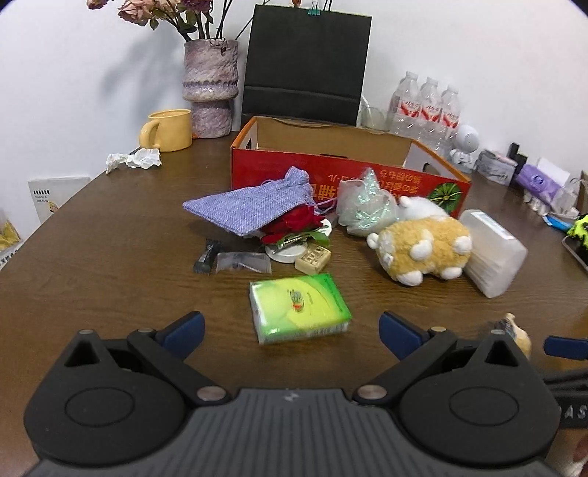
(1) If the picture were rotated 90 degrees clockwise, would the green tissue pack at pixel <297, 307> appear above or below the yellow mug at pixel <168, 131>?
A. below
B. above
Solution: A
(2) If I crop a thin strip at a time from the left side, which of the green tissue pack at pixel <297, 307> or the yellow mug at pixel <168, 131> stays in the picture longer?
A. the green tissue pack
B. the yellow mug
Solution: A
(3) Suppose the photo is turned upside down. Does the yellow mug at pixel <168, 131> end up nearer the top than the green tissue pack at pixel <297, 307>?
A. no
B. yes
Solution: A
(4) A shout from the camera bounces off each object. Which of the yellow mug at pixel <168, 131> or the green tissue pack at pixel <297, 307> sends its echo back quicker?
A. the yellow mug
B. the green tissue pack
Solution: B
